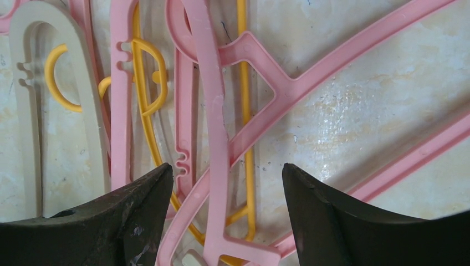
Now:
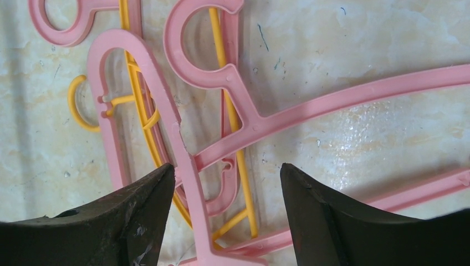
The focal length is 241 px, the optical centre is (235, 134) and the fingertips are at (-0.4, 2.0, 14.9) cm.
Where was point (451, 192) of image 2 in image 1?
[419, 166]
